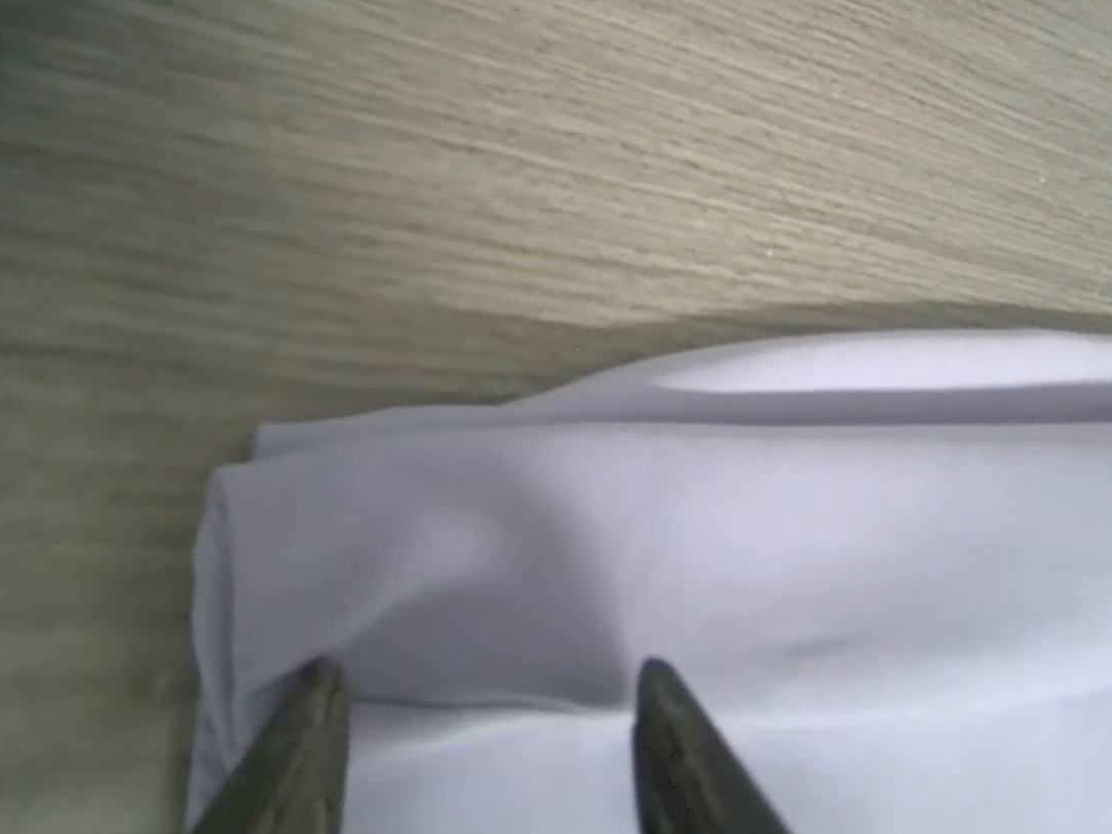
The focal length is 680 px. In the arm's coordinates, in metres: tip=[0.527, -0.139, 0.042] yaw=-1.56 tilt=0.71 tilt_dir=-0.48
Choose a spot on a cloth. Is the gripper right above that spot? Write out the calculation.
Cloth: pixel (866, 493)
Where the gripper would land: (441, 679)
Error right in the image ≈ 0.086 m
Error up in the image ≈ 0.024 m
Image right, in the arm's axes = (cos(yaw), sin(yaw)) = (cos(-1.56), sin(-1.56)) = (0.011, -1.000)
Image up, in the arm's axes = (-sin(yaw), cos(yaw)) = (1.000, 0.011)
Move = error right × image right + error up × image up = 0.086 × (0.011, -1.000) + 0.024 × (1.000, 0.011) = (0.025, -0.086) m
Target = tip + move = (0.527, -0.139) + (0.025, -0.086) = (0.552, -0.225) m
Length of the move = √(0.025² + (-0.086)²) = 0.090 m
Lined up (within 0.02 m)? 0.090 ≥ 0.02, so no
